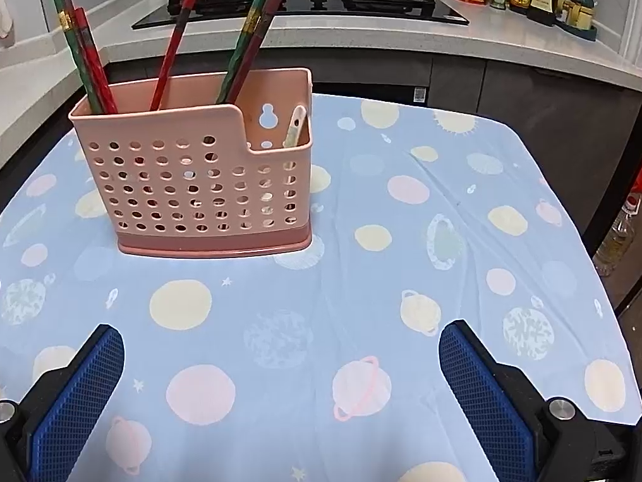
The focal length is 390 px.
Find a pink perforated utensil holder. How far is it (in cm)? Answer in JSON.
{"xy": [190, 178], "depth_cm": 29.0}
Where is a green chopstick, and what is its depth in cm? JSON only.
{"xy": [246, 32], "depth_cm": 27.0}
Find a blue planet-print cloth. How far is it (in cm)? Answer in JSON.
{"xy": [281, 452], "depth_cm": 21.8}
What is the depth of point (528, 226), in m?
0.354
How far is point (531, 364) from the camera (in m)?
0.245
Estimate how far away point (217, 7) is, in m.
0.819
